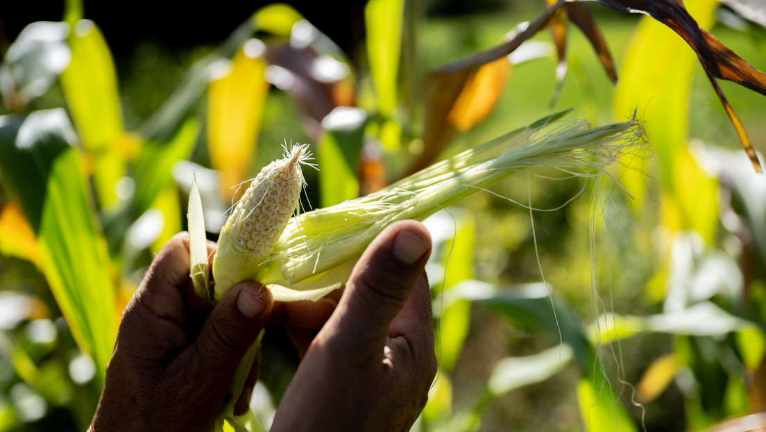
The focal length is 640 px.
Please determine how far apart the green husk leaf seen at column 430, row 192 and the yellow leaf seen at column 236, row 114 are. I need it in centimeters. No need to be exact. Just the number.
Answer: 42
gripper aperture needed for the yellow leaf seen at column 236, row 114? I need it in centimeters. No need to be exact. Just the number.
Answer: 6
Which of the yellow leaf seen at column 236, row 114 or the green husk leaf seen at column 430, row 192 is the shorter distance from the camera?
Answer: green husk leaf
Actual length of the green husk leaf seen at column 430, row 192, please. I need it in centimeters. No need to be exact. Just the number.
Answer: 19
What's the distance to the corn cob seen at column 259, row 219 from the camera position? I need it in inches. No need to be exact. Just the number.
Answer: 11
